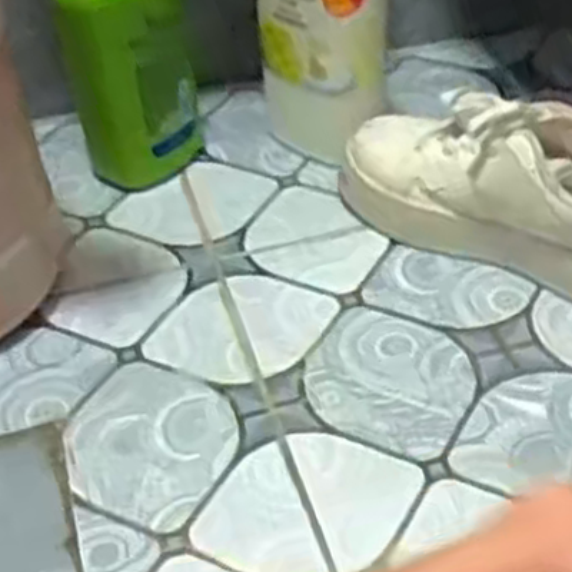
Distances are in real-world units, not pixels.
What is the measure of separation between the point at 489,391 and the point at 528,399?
0.023 metres

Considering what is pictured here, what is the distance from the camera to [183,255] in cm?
75.4

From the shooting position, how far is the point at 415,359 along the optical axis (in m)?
0.653

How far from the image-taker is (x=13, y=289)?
65.8cm

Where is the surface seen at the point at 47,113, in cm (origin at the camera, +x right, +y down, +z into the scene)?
(-19.2, -13.9, 85.1)

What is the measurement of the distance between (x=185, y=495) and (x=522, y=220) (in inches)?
10.90

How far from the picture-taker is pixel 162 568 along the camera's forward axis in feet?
1.789

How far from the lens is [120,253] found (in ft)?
2.466

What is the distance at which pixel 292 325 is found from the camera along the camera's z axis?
692 mm

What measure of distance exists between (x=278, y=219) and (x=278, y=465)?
0.235 meters

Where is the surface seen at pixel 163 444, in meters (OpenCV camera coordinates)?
(-0.072, 0.093, 0.615)

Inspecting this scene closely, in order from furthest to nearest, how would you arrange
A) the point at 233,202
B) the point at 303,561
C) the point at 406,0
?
the point at 406,0 → the point at 233,202 → the point at 303,561

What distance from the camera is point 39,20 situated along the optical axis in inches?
28.97

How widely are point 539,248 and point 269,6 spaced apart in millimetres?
268

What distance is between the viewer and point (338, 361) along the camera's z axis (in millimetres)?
656

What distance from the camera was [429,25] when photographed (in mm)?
1018

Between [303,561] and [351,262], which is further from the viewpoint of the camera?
[351,262]

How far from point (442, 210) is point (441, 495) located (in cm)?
21.4

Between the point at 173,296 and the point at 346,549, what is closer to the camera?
the point at 346,549

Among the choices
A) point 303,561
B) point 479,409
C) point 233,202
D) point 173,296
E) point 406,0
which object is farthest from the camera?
point 406,0

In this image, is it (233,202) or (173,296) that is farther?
(233,202)

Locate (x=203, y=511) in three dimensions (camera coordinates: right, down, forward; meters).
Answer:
(-0.045, 0.124, 0.574)

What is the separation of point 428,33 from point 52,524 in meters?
0.649
